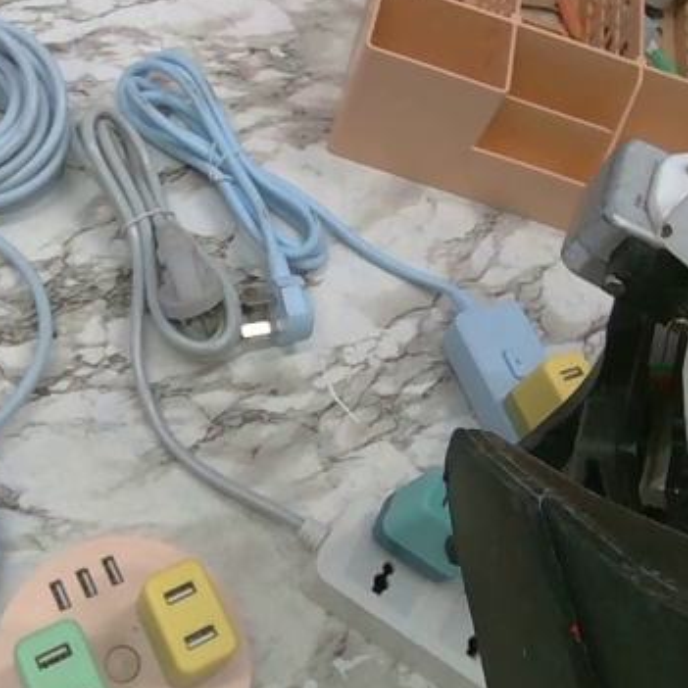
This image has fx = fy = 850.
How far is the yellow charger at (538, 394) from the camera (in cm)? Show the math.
Physical size ≈ 4.7 cm
Endpoints: (511, 419), (583, 355)
Apparent size = √((583 − 511)² + (419 − 355)²) = 96 px
Distance = focal length × physical size / apparent size = 850 × 4.7 / 96 = 41.6 cm
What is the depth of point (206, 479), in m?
0.422
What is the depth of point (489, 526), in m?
0.126
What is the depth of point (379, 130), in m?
0.517
